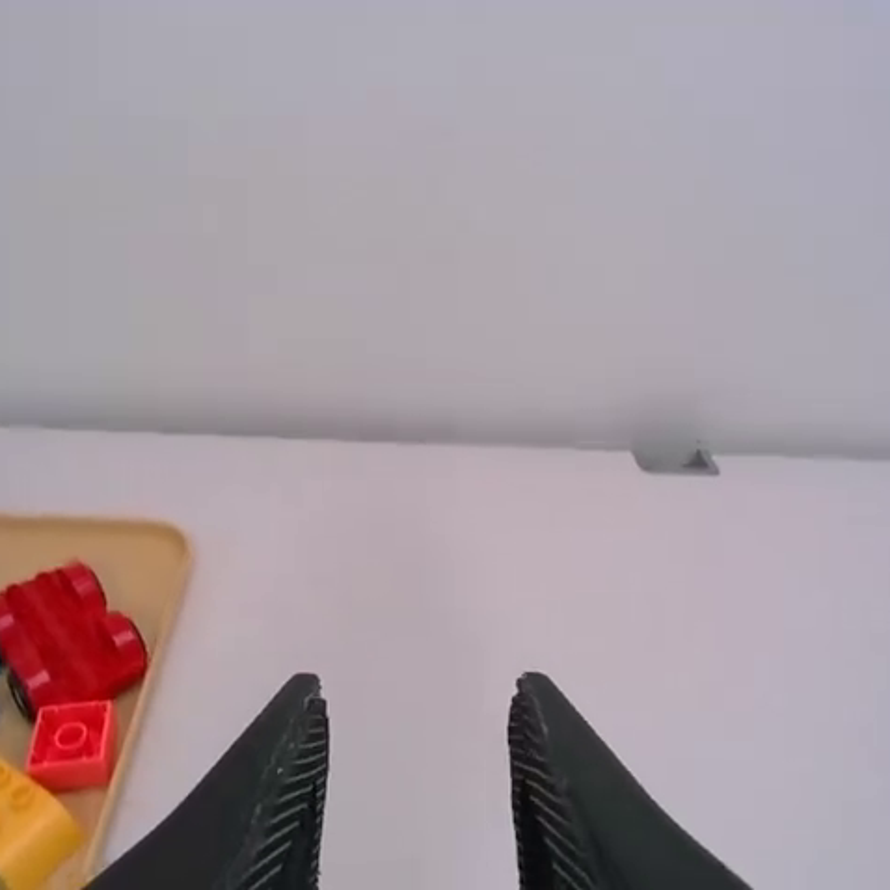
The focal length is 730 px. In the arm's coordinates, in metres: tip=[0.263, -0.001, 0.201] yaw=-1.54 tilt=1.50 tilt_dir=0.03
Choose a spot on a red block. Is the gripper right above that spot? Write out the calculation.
Red block: at (73, 745)
Where the gripper would land: below the picture
Gap right in the picture ~ -0.141 m
Gap up in the picture ~ 0.145 m
Picture right, in the arm's axes = (cos(yaw), sin(yaw)) = (cos(-1.54), sin(-1.54)) = (0.031, -1.000)
Picture up, in the arm's axes = (-sin(yaw), cos(yaw)) = (1.000, 0.031)
Move = gap right * picture right + gap up * picture up = -0.141 * (0.031, -1.000) + 0.145 * (1.000, 0.031) = (0.141, 0.145) m
Target = tip + move = (0.263, -0.001) + (0.141, 0.145) = (0.404, 0.144) m
Length of the move = sqrt(0.141**2 + 0.145**2) = 0.202 m
Lined up (within 0.02 m)? 0.202 >= 0.02, so no
